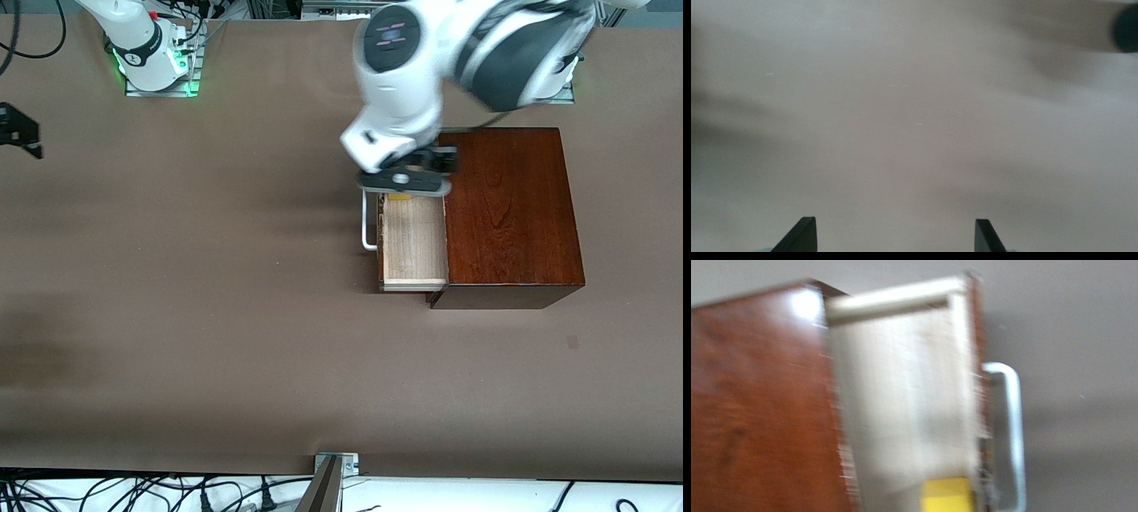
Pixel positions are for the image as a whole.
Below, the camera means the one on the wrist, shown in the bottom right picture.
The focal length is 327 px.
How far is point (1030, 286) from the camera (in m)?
0.42
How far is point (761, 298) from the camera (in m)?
0.27
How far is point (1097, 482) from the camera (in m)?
0.46
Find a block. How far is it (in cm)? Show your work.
Pixel: (947, 508)
Edges: (921, 510), (973, 508)
Apparent span = √((973 - 921)² + (510 - 508)²) = 52 px
Actual span ≈ 4.7 cm
Distance from the camera = focal length × actual span / apparent span = 327 × 4.7 / 52 = 29.6 cm
